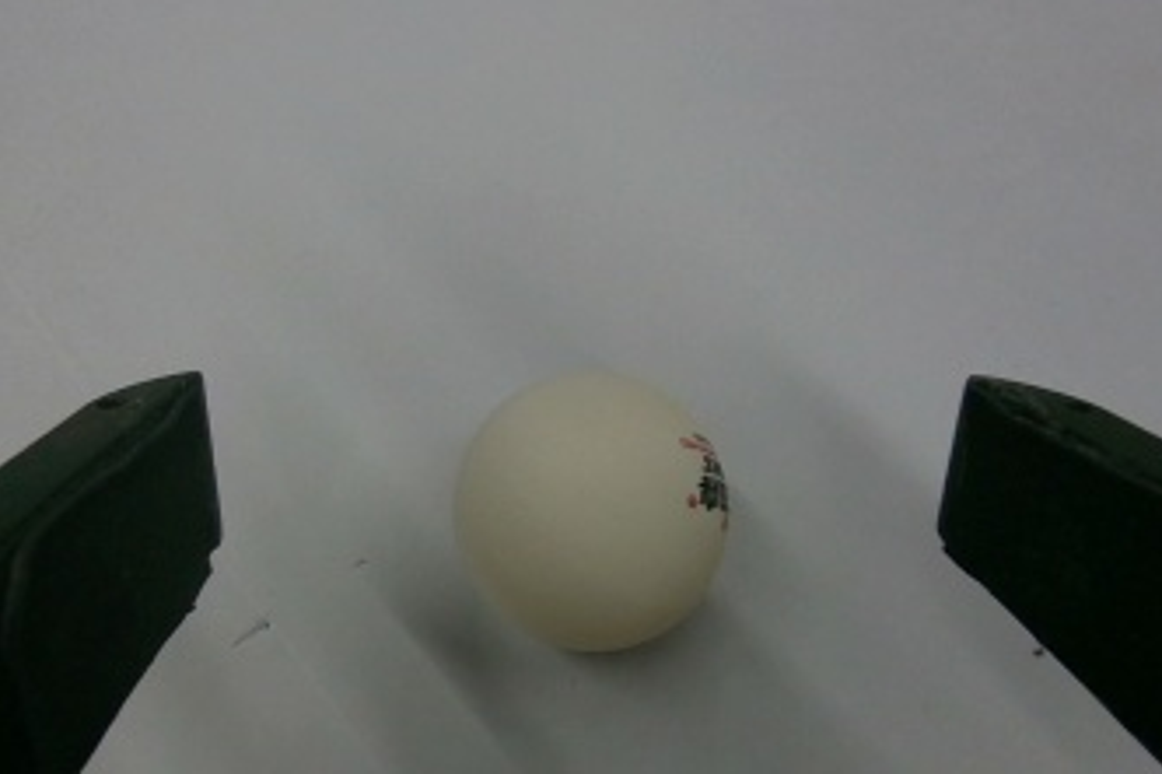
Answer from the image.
gripper aperture needed for the white ping-pong ball located at (596, 513)?
[A] 12.0 centimetres [B] 2.0 centimetres [C] 3.6 centimetres [D] 6.6 centimetres
[C] 3.6 centimetres
Estimate depth: the white ping-pong ball located at (596, 513).
[A] 9.6 centimetres [B] 1.6 centimetres [C] 5.3 centimetres [D] 2.9 centimetres
[A] 9.6 centimetres
